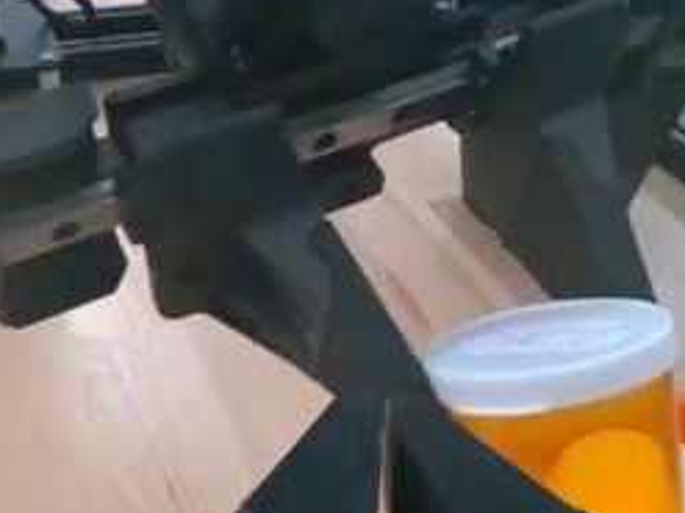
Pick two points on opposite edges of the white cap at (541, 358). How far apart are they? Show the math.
Actual size ≈ 4.0 cm
Endpoints: (434, 380), (673, 332)
Size in pixels = √((673 - 434)² + (380 - 332)²) = 244 px
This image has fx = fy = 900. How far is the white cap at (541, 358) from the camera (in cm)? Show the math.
Depth = focal length × actual size / size in pixels = 900 × 4.0 / 244 = 14.8 cm
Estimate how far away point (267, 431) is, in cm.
32.5
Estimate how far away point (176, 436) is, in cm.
32.1
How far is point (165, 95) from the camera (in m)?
0.18
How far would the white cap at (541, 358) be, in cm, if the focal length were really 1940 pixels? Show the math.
Depth = focal length × actual size / size in pixels = 1940 × 4.0 / 244 = 31.8 cm
